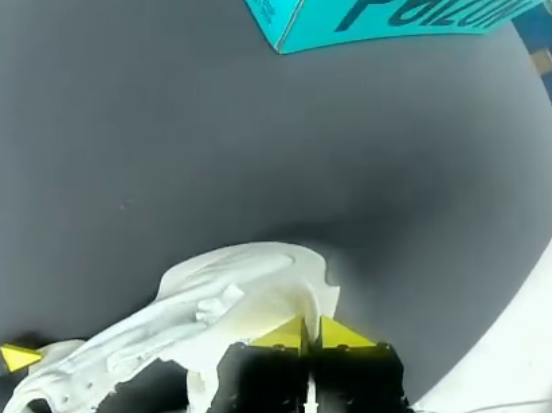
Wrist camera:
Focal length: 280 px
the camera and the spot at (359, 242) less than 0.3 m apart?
yes
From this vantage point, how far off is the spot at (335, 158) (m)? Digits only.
0.236
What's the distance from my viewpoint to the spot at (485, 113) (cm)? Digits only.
29.3
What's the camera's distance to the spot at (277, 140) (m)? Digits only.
0.225
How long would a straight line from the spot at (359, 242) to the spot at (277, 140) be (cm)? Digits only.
11.1
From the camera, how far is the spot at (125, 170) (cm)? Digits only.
19.7
